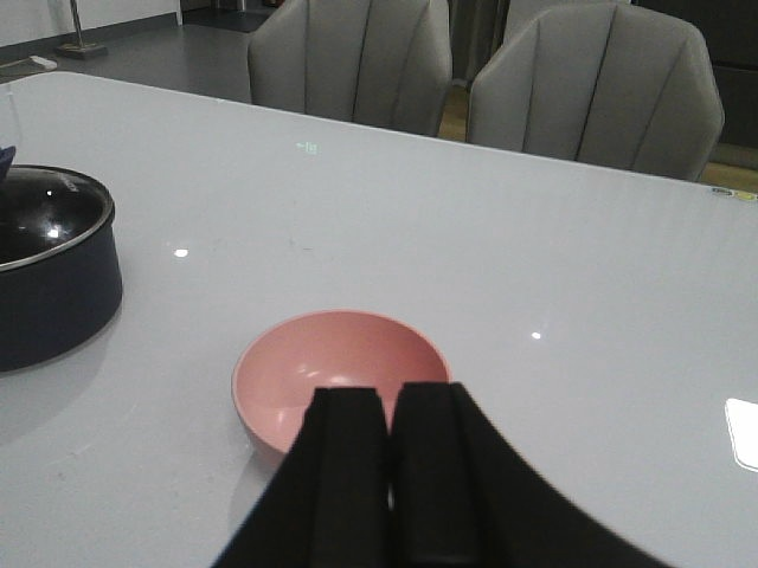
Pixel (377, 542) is 23.7 cm above the table.
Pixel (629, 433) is 0.0 cm above the table.
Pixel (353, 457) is 23.3 cm above the table.
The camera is 30.6 cm above the table.
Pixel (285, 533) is 23.7 cm above the table.
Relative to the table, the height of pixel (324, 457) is 23.2 cm.
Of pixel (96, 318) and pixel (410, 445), pixel (410, 445) is higher.
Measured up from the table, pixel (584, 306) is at 0.0 cm.
